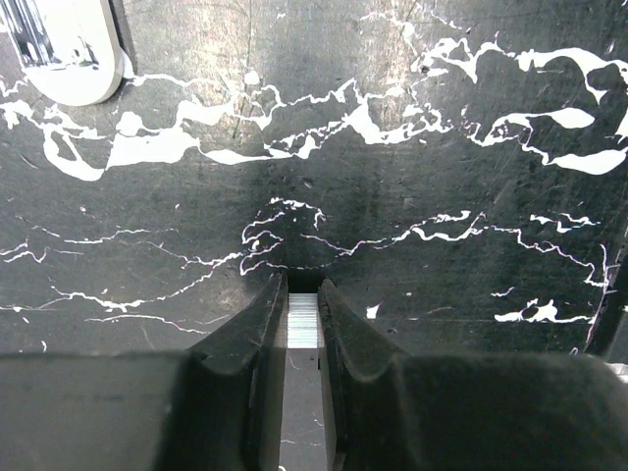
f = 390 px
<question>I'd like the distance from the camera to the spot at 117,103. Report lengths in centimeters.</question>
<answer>12.4 cm</answer>
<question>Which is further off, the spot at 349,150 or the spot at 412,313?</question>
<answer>the spot at 412,313</answer>
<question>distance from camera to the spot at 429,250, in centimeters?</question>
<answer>14.8 cm</answer>
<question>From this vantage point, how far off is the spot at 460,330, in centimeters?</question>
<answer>16.2 cm</answer>
